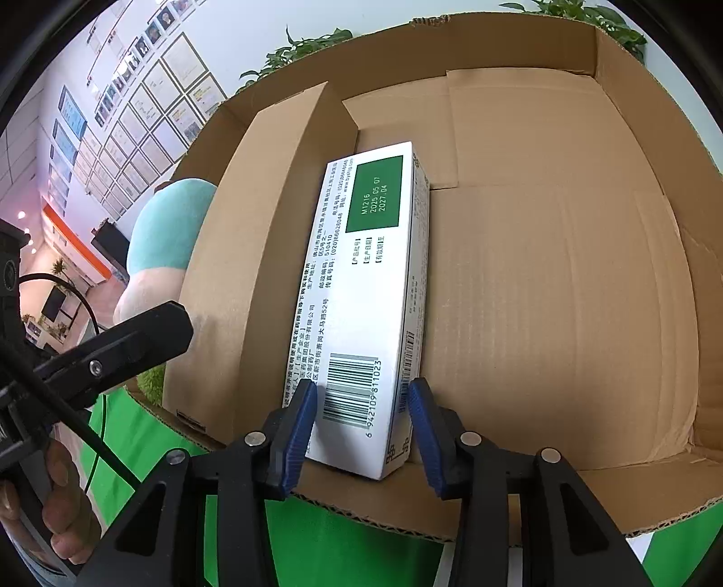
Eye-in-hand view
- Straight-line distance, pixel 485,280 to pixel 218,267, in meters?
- About 0.130 meters.
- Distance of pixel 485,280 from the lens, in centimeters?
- 12.5 centimeters or so.
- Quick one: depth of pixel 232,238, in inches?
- I'd say 4.8 inches.
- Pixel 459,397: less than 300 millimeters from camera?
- Yes.
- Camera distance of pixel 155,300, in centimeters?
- It's roughly 13.3 centimeters from the lens.
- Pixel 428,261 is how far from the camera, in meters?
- Close to 0.140 meters.
